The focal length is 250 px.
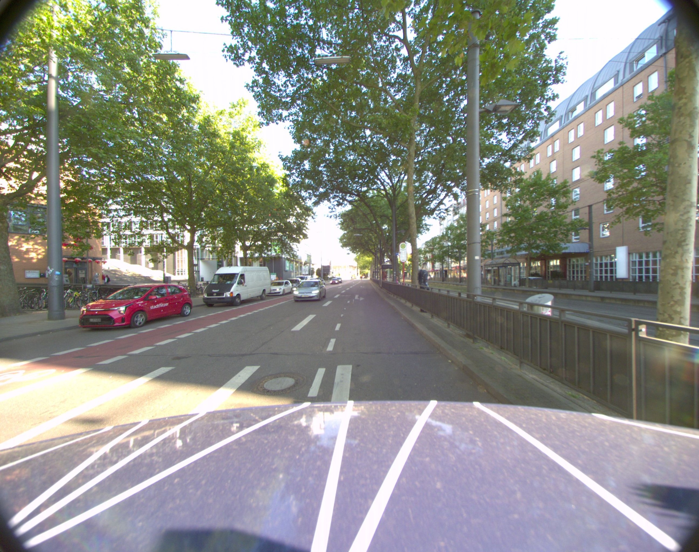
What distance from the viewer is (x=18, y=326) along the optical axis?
28.7ft

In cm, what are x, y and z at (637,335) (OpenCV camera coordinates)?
(799, 157, 684)

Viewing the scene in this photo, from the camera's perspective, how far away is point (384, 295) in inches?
735

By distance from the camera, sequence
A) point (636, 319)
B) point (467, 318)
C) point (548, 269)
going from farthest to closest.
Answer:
1. point (548, 269)
2. point (636, 319)
3. point (467, 318)

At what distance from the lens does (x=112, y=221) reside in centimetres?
1870

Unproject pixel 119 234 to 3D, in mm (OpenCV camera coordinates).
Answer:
(-18687, -3524, 19806)

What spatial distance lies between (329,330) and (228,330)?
139 inches

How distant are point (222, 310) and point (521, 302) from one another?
57.2 ft

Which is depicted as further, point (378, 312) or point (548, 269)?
point (548, 269)

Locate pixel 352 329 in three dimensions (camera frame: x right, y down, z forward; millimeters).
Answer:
(64, 1607, 7809)

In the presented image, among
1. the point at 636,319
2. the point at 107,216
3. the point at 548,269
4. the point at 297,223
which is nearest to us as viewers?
the point at 636,319

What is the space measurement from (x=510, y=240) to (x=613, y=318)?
53.9 ft

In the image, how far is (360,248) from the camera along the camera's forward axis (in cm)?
5095

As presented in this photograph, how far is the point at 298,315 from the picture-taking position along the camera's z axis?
36.4 feet

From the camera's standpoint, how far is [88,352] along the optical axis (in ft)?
19.8

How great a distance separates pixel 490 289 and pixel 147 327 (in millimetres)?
27964

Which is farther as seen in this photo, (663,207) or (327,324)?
(663,207)

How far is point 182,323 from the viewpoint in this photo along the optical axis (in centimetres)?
992

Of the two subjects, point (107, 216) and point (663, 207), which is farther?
point (107, 216)

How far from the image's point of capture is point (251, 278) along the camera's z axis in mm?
16742

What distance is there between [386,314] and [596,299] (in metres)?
13.1

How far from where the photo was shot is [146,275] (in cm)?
5349

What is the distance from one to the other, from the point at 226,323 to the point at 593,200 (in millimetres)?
42699
